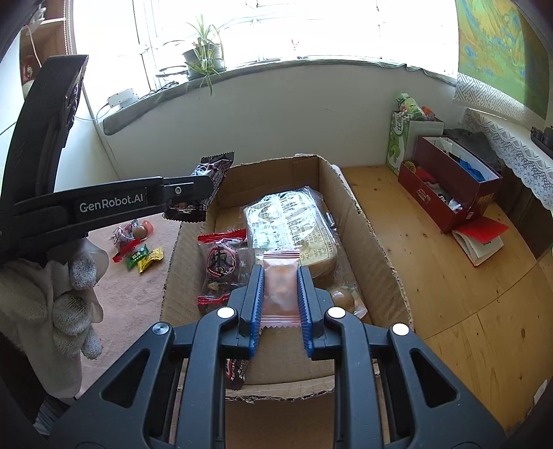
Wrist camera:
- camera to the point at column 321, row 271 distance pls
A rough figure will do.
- about 0.18 meters
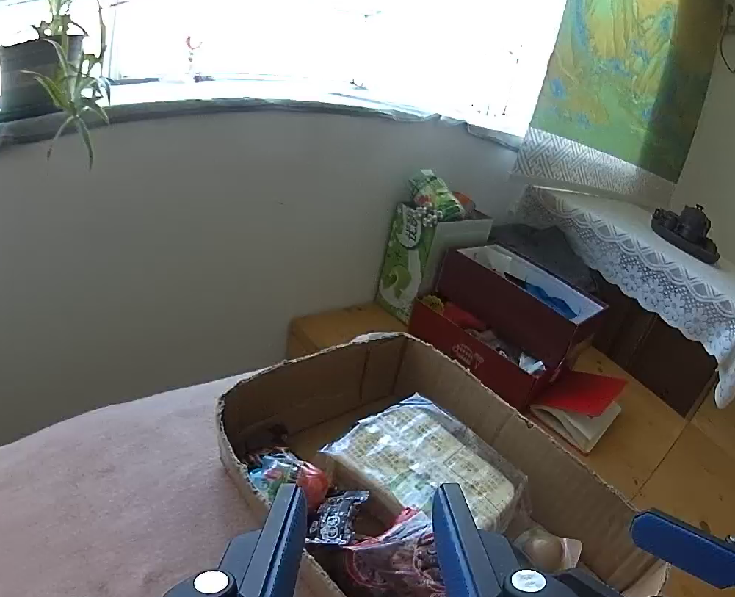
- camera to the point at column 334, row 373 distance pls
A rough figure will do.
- about 0.32 meters
